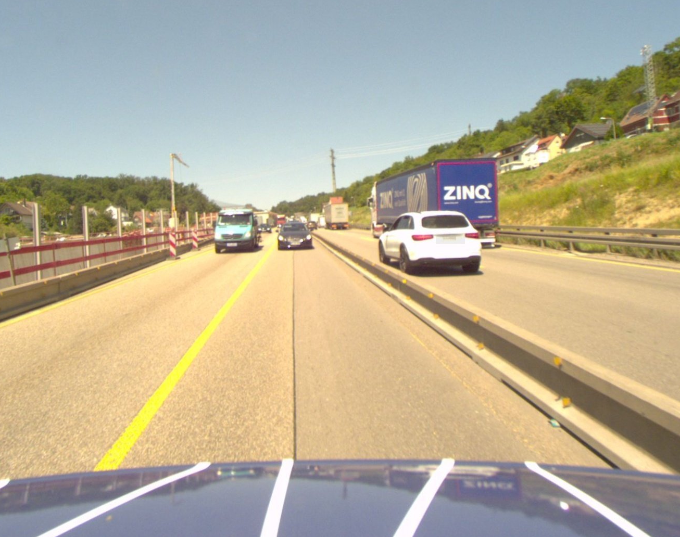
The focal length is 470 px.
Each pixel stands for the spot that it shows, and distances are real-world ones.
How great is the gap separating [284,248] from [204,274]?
1185cm

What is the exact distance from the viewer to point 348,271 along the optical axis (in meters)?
14.7

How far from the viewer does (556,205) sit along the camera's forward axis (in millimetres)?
29305

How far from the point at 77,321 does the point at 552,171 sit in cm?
6199

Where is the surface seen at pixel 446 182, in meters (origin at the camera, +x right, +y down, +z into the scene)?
(4.09, -3.46, 19.21)

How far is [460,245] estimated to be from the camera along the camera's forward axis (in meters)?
10.6

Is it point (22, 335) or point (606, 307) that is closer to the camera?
point (22, 335)

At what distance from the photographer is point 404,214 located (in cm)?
2606

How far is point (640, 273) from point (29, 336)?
13.6 m

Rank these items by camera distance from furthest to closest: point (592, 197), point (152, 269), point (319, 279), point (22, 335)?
point (592, 197)
point (152, 269)
point (319, 279)
point (22, 335)

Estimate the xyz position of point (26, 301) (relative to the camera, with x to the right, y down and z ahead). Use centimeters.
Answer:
(-598, 63, 846)

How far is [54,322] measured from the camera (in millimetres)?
8104

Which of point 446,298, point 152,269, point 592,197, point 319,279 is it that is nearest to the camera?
point 446,298

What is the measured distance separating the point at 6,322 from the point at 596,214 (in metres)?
24.9

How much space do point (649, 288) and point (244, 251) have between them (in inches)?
748

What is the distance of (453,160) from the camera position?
19.1 meters

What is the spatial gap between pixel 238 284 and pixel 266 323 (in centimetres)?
492

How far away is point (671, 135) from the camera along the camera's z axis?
50249 millimetres

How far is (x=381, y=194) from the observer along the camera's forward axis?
104 ft

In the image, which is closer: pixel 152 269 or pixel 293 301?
pixel 293 301

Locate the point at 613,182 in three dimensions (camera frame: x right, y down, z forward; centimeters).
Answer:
(1385, -453, 2588)

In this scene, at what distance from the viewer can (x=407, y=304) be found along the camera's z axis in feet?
26.6
